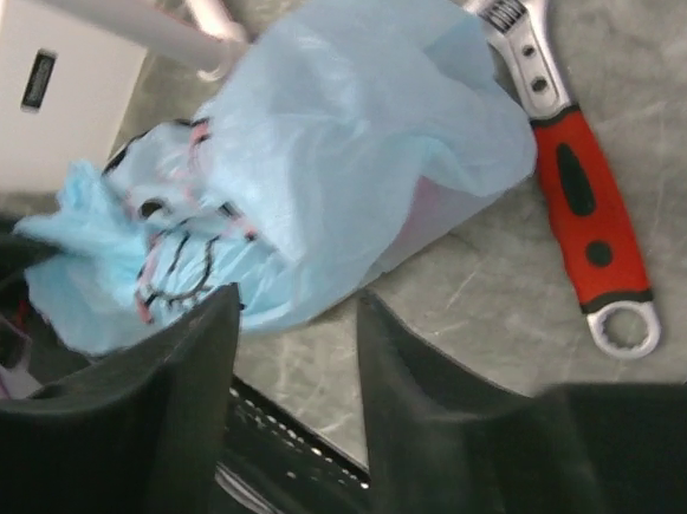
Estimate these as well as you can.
How far does the hand have to reach forward to get level with the plastic bag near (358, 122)? Roughly is fine.
=> ~0.05m.
0.06m forward along the gripper axis — would that still leave it short of the red-handled wrench? Reply YES or NO.
=> YES.
How far do I need to slide sideways to line up with the red-handled wrench? Roughly is fine.
=> Right: 0.15m.
How far is the plastic bag displaced sideways from the gripper fingers? Roughly is fine.
=> Right: 0.02m.
